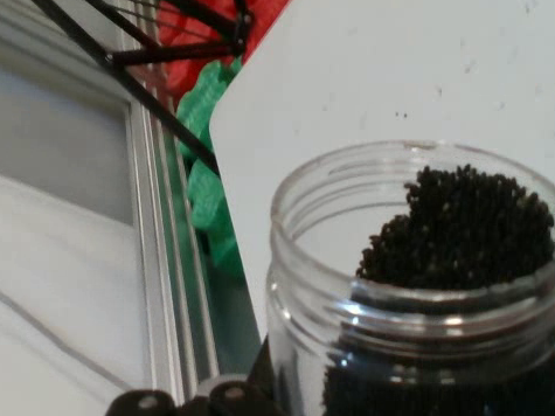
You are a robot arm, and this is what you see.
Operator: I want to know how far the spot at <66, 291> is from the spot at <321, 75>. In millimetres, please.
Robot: That's roughly 375 mm.
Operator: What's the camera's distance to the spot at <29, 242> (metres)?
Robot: The depth is 0.801 m.
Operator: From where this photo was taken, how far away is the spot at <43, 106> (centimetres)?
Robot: Close to 101.2 cm.
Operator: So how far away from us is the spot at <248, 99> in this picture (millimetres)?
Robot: Roughly 750 mm.
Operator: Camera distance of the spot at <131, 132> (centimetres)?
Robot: It's about 105.3 cm away.
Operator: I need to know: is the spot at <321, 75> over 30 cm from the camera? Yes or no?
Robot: Yes.
